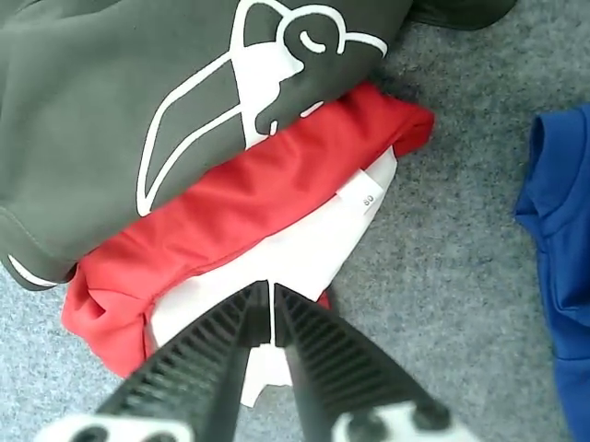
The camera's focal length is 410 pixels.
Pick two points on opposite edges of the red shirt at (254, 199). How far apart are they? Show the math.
Physical size ≈ 19.5 cm
Edge pixels: (80, 336), (387, 96)
Size in pixels = sqrt((387 - 80)^2 + (336 - 96)^2) = 390 px
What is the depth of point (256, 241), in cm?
18.9
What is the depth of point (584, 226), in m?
0.202
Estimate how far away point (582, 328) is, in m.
0.211
